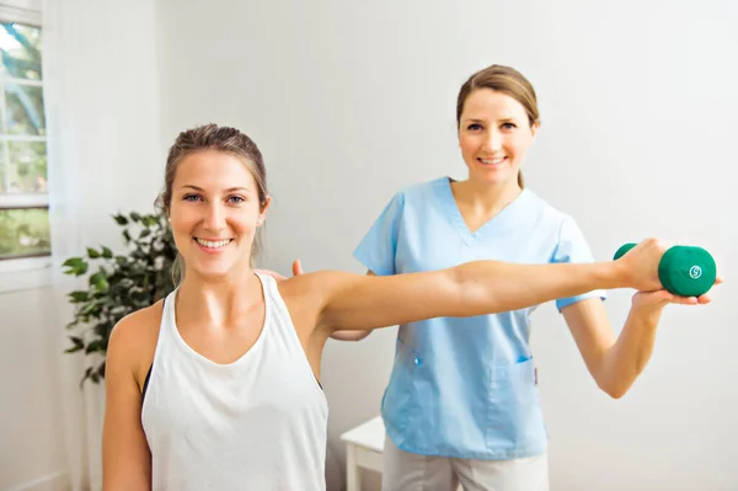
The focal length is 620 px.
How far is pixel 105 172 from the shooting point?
3.12 m

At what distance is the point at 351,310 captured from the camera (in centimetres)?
126

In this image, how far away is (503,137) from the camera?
1.38 metres

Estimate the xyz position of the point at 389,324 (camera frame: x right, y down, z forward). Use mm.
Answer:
(41, 158, 1252)

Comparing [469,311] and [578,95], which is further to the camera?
[578,95]

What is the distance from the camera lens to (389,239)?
154 centimetres

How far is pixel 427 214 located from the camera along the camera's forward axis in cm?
150

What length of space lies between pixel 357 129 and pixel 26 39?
5.20ft

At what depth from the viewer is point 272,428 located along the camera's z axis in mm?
1132

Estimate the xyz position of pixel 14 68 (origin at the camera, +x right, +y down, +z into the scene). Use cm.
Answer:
(-160, -80, 281)

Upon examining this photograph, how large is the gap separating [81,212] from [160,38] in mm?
1079

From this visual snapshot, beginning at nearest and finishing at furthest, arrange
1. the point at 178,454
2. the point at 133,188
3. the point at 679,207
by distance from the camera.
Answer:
the point at 178,454 → the point at 679,207 → the point at 133,188

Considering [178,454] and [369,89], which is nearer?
[178,454]

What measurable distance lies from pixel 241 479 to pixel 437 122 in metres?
1.62

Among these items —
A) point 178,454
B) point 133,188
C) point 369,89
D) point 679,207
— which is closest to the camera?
point 178,454

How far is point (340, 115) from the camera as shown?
106 inches

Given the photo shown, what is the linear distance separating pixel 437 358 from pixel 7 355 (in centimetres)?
232

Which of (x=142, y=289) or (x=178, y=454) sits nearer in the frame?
(x=178, y=454)

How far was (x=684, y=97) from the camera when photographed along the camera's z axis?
6.12 ft

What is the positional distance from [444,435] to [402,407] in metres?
0.12

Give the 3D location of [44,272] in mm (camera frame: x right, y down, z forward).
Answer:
(-1526, 127, 2936)

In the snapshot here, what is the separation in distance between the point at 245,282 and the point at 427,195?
520 mm

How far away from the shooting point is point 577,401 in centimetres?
215
